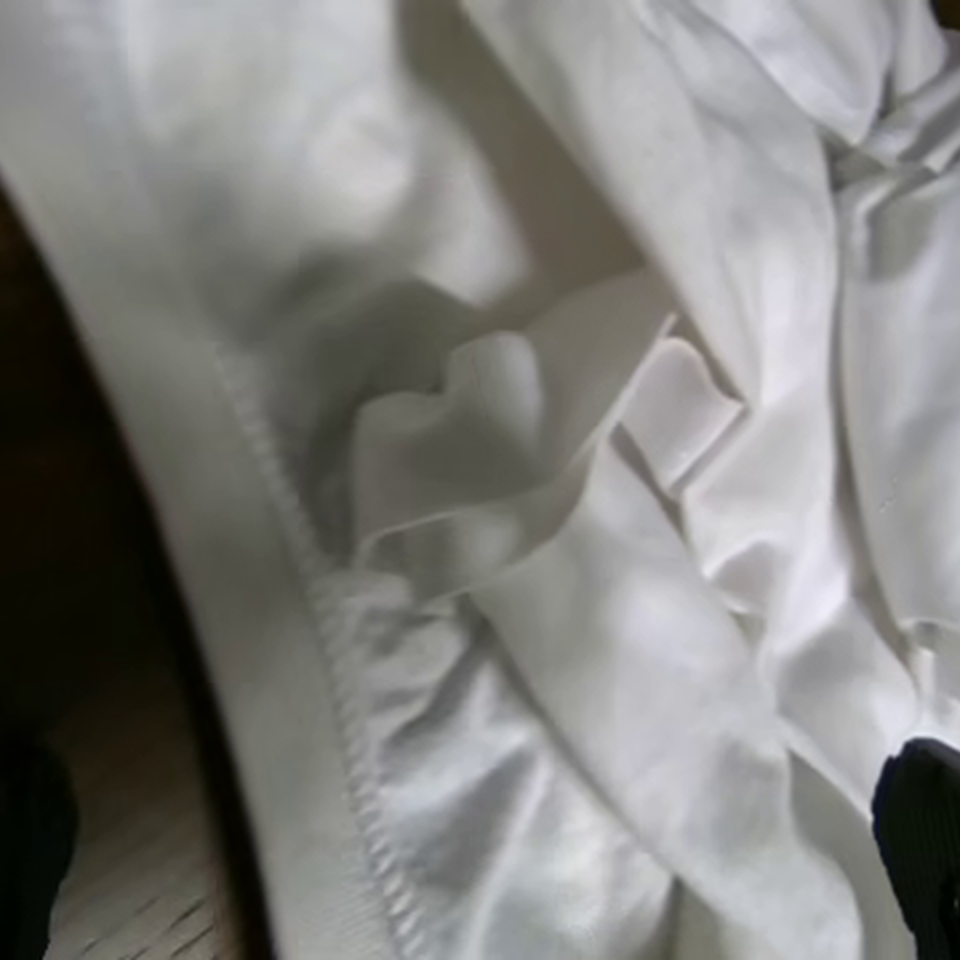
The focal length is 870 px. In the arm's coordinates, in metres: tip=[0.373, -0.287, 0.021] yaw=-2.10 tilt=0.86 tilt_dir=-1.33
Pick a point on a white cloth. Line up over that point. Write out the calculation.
White cloth: pixel (633, 321)
Where the gripper would land: (335, 747)
Error right in the image ≈ 0.032 m
Error up in the image ≈ 0.059 m
Image right, in the arm's axes = (cos(yaw), sin(yaw)) = (cos(-2.10), sin(-2.10)) = (-0.505, -0.863)
Image up, in the arm's axes = (-sin(yaw), cos(yaw)) = (0.863, -0.505)
Move = error right × image right + error up × image up = 0.032 × (-0.505, -0.863) + 0.059 × (0.863, -0.505) = (0.035, -0.057) m
Target = tip + move = (0.373, -0.287) + (0.035, -0.057) = (0.408, -0.344) m
Distance to move = √(0.035² + (-0.057)²) = 0.067 m
Lined up before moving (within 0.02 m)? 0.067 ≥ 0.02, so no
